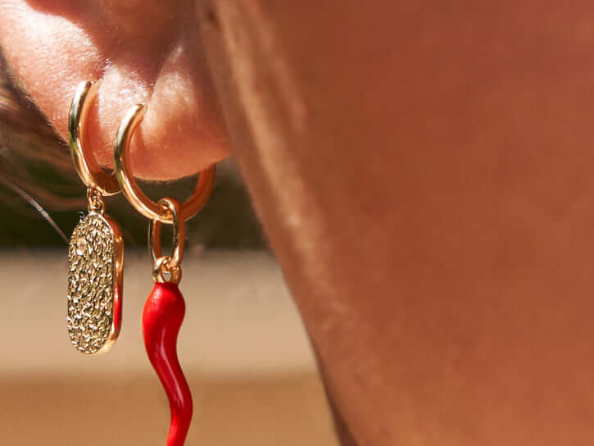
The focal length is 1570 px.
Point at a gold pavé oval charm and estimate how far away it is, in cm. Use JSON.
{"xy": [95, 284], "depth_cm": 17.1}
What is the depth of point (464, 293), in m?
0.12
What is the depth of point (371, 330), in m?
0.13
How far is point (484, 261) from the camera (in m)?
0.12
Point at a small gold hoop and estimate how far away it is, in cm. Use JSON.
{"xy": [136, 190], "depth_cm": 16.4}
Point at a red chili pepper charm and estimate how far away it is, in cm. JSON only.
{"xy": [166, 358], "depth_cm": 16.5}
